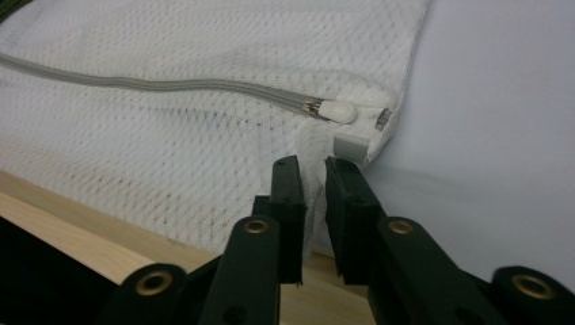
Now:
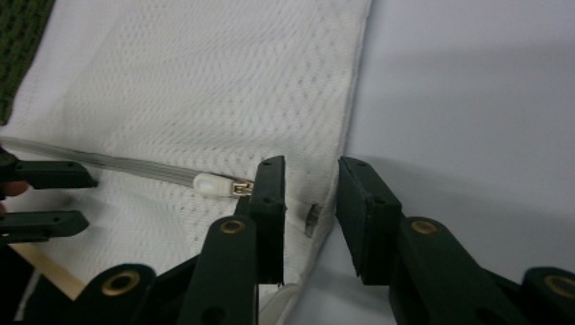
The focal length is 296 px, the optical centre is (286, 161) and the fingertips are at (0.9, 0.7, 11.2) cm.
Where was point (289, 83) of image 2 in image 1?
[361, 36]
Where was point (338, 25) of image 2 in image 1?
[408, 3]
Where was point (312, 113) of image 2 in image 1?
[380, 58]
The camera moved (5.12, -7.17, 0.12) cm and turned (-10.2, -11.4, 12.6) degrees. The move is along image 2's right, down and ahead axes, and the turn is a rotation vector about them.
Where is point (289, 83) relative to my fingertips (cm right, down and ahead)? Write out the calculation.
Match in image 1: (361, 36)
Lens distortion: small
Corrected for the turn = (361, 36) rotated by (10.2, 11.4, -12.6) degrees = (398, -67)
Shift in y = -67 - 83 = -150 px
Pixels from centre = -67 - 161 = -228 px
Depth = (focal length · move down - pixels from centre · move ahead) / shift = (296 · (-7.17) - (-228) · 0.12) / (-150) = (-2122.32 - (-27.36)) / (-150) = -2094.96 / (-150) = 14.0 cm
Right of the camera = (x - centre x) · depth / focal length = (289 - 286) · 14.0 / 296 = 0.1 cm
Down from the camera = (y - centre y) · depth / focal length = (83 - 161) · 14.0 / 296 = -3.7 cm
From the fingertips = (right, down, depth) - fingertips = (0.1, -3.7, 14.0) - (0.9, 0.7, 11.2) = (-0.8, -4.4, 2.8) cm
Between the fingers? no
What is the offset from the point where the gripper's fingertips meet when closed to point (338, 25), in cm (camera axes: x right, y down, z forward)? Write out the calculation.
Match in image 1: (408, 3)
Lens distortion: small
Corrected for the turn = (408, 3) rotated by (10.2, 11.4, -12.6) degrees = (452, -133)
Shift in y = -133 - 25 = -158 px
Pixels from centre = -133 - 161 = -294 px
Depth = (focal length · move down - pixels from centre · move ahead) / shift = (296 · (-7.17) - (-294) · 0.12) / (-158) = (-2122.32 - (-35.28)) / (-158) = -2087.04 / (-158) = 13.2 cm
Right of the camera = (x - centre x) · depth / focal length = (338 - 286) · 13.2 / 296 = 2.3 cm
Down from the camera = (y - centre y) · depth / focal length = (25 - 161) · 13.2 / 296 = -6.1 cm
From the fingertips = (right, down, depth) - fingertips = (2.3, -6.1, 13.2) - (0.9, 0.7, 11.2) = (1.4, -6.8, 2.0) cm
Between the fingers? no
